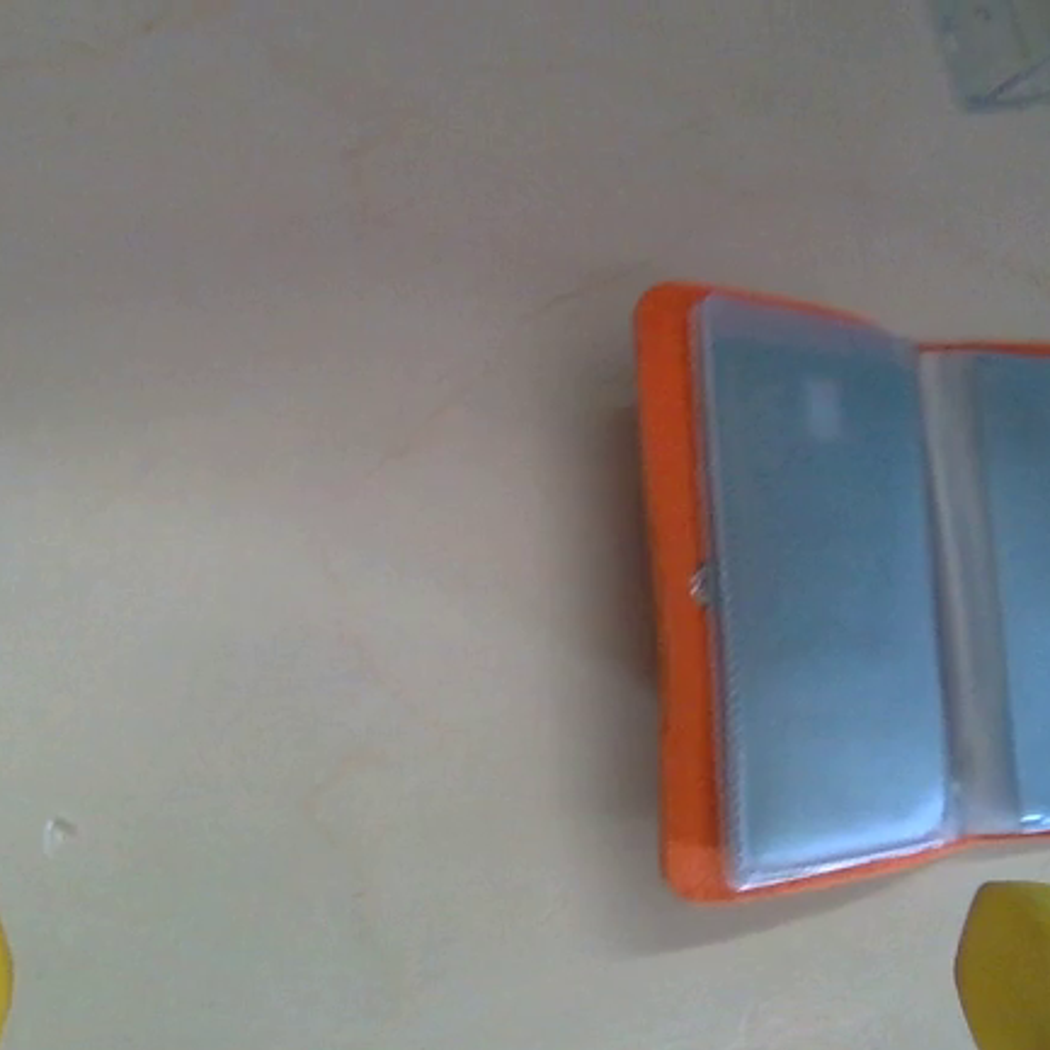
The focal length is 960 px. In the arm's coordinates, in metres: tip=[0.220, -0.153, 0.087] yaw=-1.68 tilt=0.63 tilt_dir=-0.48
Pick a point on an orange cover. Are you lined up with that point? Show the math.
Orange cover: pixel (665, 369)
Spot straight below the gripper: (370, 841)
Gap right in the image: about 0.044 m
Gap up in the image: about 0.077 m
Image right, in the arm's axes = (cos(yaw), sin(yaw)) = (cos(-1.68), sin(-1.68)) = (-0.109, -0.994)
Image up, in the arm's axes = (-sin(yaw), cos(yaw)) = (0.994, -0.109)
Move = gap right * image right + gap up * image up = 0.044 * (-0.109, -0.994) + 0.077 * (0.994, -0.109) = (0.072, -0.052) m
Target = tip + move = (0.220, -0.153) + (0.072, -0.052) = (0.292, -0.205) m
Distance to move = sqrt(0.072^2 + (-0.052)^2) = 0.089 m
Lined up (within 0.02 m)? 0.089 >= 0.02, so no
